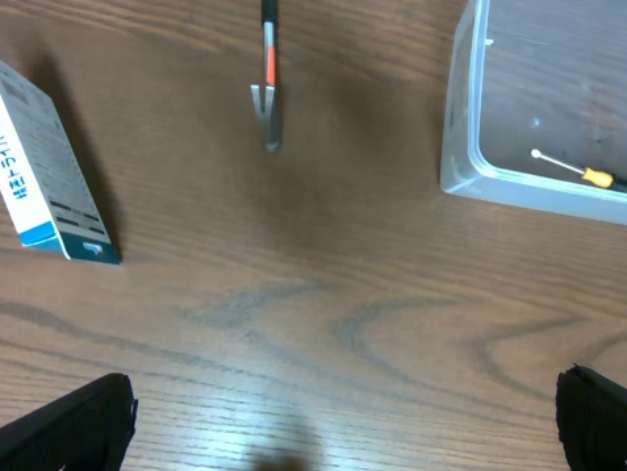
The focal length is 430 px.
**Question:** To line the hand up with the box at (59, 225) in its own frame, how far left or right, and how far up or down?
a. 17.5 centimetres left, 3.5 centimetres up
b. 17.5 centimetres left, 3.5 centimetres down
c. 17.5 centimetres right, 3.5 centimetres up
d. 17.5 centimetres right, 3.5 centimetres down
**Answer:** b. 17.5 centimetres left, 3.5 centimetres down

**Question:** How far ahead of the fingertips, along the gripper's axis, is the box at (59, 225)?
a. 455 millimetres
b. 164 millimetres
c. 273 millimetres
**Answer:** b. 164 millimetres

